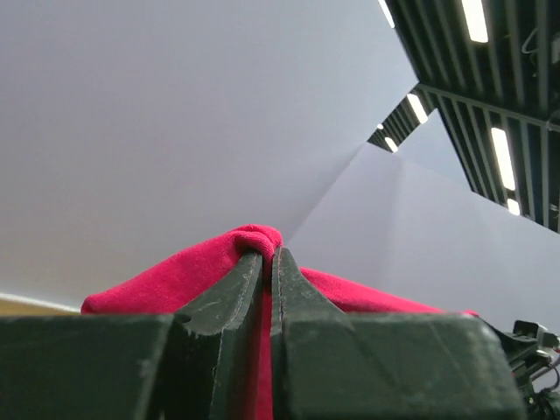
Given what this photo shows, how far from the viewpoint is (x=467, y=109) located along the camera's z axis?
2.904 metres

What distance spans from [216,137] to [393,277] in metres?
0.645

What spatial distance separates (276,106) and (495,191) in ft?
10.579

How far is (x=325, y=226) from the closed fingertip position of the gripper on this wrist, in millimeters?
1075

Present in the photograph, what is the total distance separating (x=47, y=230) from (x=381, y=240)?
2.987ft

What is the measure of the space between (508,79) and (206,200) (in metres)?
2.504

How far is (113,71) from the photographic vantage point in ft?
2.325

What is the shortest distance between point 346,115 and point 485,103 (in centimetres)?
224.0

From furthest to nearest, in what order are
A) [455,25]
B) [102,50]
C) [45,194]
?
1. [455,25]
2. [45,194]
3. [102,50]

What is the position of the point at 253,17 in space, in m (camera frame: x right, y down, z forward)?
(-0.068, -0.461, 0.794)

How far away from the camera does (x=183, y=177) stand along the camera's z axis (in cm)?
92.2

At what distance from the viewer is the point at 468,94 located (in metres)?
2.777

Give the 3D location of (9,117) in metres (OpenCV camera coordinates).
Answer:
(-0.535, -0.191, 0.664)

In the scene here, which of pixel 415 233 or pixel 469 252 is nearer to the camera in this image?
pixel 469 252

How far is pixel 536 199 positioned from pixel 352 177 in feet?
8.988

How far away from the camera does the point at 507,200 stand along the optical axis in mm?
3344

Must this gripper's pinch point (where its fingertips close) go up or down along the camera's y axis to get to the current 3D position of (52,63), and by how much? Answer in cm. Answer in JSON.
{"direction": "up", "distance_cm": 30.8}

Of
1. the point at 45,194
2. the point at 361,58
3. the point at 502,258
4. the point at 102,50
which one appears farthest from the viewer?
the point at 361,58

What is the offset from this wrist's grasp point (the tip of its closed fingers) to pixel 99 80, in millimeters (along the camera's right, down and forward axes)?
(-375, -297, 555)

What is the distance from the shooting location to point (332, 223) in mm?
1195

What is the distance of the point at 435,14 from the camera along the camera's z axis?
8.006 ft

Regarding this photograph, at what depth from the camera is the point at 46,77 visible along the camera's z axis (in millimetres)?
660

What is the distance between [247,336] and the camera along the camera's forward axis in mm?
82

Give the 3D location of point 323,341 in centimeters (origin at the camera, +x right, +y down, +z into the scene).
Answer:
(0.4, 1.2, 3.2)

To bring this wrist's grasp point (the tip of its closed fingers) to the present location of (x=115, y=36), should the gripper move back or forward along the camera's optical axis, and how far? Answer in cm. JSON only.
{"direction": "forward", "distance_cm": 52.7}

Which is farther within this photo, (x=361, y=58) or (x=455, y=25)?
(x=455, y=25)

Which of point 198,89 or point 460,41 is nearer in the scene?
point 198,89
